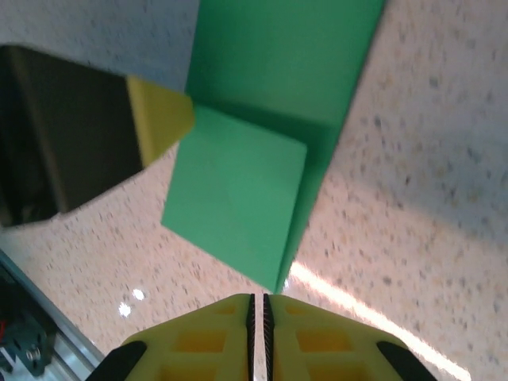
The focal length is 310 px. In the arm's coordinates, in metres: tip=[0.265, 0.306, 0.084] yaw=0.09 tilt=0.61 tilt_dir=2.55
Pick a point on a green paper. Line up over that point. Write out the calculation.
Green paper: pixel (235, 182)
Where the gripper would land: (329, 248)
Offset right in the picture ≈ -0.053 m
Offset up in the picture ≈ 0.034 m
Picture right, in the arm's axes = (cos(yaw), sin(yaw)) = (cos(0.09), sin(0.09)) = (0.996, 0.090)
Picture up, in the arm's axes = (-sin(yaw), cos(yaw)) = (-0.090, 0.996)
Move = offset right × picture right + offset up × picture up = -0.053 × (0.996, 0.090) + 0.034 × (-0.090, 0.996) = (-0.056, 0.029) m
New position = tip + move = (0.265, 0.306) + (-0.056, 0.029) = (0.209, 0.335) m
Length of the move = √((-0.056)² + 0.029²) = 0.063 m
Already lined up (within 0.02 m)? 0.063 ≥ 0.02, so no
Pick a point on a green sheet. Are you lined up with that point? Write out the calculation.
Green sheet: pixel (278, 63)
Where the gripper would land: (329, 248)
Offset right in the picture ≈ -0.027 m
Offset up in the picture ≈ 0.096 m
Picture right, in the arm's axes = (cos(yaw), sin(yaw)) = (cos(0.09), sin(0.09)) = (0.996, 0.090)
Picture up, in the arm's axes = (-sin(yaw), cos(yaw)) = (-0.090, 0.996)
Move = offset right × picture right + offset up × picture up = -0.027 × (0.996, 0.090) + 0.096 × (-0.090, 0.996) = (-0.036, 0.093) m
New position = tip + move = (0.265, 0.306) + (-0.036, 0.093) = (0.229, 0.399) m
Length of the move = √((-0.036)² + 0.093²) = 0.100 m
Lined up (within 0.02 m)? 0.100 ≥ 0.02, so no
